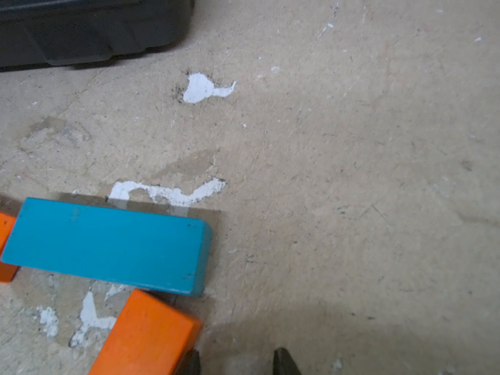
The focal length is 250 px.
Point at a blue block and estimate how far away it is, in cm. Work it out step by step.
Location: (148, 251)
Endpoints: (101, 279), (112, 208)
Size in pixels = √((112 - 101)² + (279 - 208)²) = 72 px
Physical size ≈ 2.9 cm
Distance from the camera = focal length × physical size / size in pixels = 250 × 2.9 / 72 = 10.1 cm
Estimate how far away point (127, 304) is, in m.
0.10
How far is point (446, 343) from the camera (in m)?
0.10
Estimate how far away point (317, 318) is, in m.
0.10
